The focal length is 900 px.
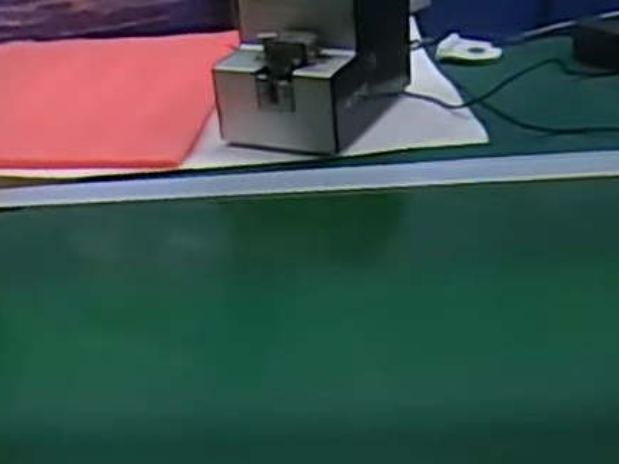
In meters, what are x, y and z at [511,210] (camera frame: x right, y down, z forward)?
(0.263, -0.027, 1.209)

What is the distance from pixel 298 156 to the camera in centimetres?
84.8

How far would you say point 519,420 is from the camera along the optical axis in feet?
3.988

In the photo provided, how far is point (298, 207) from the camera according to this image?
1.264 m

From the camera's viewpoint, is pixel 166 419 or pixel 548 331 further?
pixel 166 419

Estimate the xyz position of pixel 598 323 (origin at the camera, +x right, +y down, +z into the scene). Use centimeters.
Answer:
(36.4, 11.7, 116.6)

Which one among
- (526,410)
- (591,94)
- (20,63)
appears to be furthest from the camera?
(526,410)

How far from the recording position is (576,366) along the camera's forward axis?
1.181 meters

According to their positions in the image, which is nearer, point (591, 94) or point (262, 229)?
point (591, 94)

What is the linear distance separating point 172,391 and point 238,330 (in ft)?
0.459

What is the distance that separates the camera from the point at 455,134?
865mm

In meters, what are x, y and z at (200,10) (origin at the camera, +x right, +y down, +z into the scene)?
(-0.145, -0.293, 1.205)

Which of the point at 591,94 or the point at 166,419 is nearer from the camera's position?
the point at 591,94

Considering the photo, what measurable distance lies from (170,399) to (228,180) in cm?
57.3

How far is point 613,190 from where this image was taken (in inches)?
44.93

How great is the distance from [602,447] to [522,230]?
11.58 inches

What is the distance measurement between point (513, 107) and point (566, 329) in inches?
15.84

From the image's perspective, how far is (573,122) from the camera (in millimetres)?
872

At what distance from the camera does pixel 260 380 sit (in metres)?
1.299

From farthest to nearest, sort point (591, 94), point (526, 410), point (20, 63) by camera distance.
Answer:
point (526, 410) > point (20, 63) > point (591, 94)

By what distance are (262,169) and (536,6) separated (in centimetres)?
54.5

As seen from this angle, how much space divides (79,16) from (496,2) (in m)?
0.545

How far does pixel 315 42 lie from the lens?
830mm
